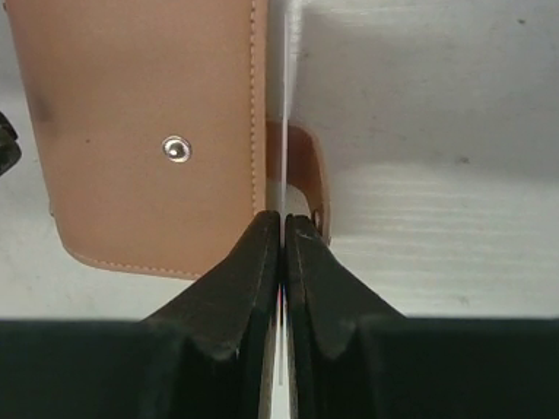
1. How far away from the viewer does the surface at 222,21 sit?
~14.1 centimetres
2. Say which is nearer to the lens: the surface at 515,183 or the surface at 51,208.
the surface at 515,183
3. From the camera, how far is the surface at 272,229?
~13.1 centimetres
